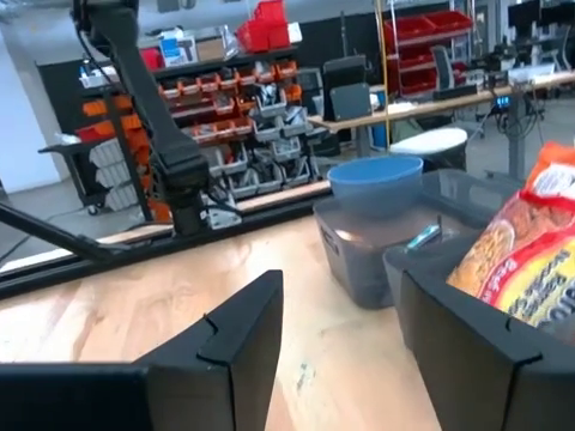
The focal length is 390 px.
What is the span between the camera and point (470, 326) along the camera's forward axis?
0.069 metres

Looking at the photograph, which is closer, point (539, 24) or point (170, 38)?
point (170, 38)

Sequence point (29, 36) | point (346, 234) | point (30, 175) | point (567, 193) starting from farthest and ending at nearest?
point (30, 175), point (29, 36), point (346, 234), point (567, 193)

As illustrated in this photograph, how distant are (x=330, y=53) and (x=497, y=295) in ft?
15.567

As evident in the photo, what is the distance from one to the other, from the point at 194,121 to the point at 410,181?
1924 mm

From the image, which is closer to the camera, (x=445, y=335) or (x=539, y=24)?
(x=445, y=335)

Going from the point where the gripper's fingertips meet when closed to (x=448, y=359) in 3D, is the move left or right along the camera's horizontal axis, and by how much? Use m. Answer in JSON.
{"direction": "right", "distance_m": 0.018}

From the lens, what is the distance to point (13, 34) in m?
4.432

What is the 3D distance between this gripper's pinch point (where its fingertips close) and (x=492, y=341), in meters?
0.050

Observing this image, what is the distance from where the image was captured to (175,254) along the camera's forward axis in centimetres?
62.1

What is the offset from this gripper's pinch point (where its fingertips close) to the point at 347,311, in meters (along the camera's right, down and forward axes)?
(0.046, 0.079, 0.280)

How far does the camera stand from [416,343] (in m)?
0.092

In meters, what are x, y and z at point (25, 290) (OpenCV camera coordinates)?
(-0.393, 0.113, 0.592)

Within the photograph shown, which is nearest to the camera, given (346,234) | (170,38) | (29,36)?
(346,234)

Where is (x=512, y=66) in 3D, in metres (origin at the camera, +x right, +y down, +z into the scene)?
(1.761, -1.169, 2.938)

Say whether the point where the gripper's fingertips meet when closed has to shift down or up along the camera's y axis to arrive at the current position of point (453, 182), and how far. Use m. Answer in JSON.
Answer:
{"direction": "up", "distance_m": 0.061}

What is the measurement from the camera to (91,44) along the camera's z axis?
60.3 cm

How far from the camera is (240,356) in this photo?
0.063 m

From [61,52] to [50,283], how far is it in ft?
16.160

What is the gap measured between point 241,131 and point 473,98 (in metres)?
1.409

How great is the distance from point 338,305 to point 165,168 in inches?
13.50

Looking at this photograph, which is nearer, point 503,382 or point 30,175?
point 503,382

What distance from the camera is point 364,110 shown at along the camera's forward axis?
7.403 ft

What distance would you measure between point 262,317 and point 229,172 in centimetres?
220.5

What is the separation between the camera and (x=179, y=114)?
2.200 m

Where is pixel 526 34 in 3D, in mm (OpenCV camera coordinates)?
(2940, -2233, 4595)

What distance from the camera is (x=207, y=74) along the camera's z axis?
2.129 meters
